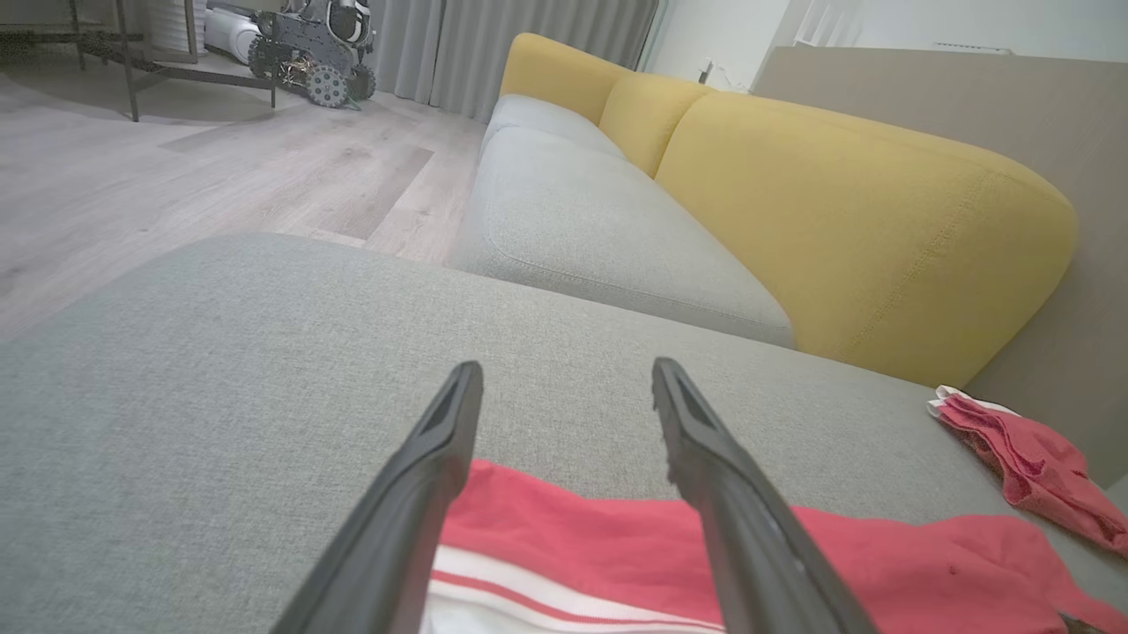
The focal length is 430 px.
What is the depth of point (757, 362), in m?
0.446
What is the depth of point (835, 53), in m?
1.281
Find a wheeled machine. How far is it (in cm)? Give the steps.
Position in the image: (308, 44)
Edges: (248, 54), (367, 54)
Apparent span = 367 − 248 = 119 px
True span ≈ 61.3 cm
Distance = focal length × true span / apparent span = 430 × 61.3 / 119 = 221.5 cm
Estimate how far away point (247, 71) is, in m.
2.349
